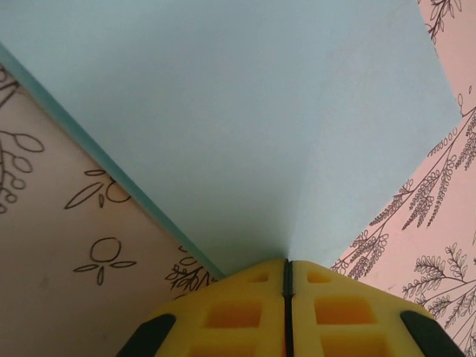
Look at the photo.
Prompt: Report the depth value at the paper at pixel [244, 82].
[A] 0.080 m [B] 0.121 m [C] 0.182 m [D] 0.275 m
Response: [A] 0.080 m

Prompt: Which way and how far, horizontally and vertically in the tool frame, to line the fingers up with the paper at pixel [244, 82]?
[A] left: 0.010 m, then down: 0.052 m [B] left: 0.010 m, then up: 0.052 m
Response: [B] left: 0.010 m, then up: 0.052 m

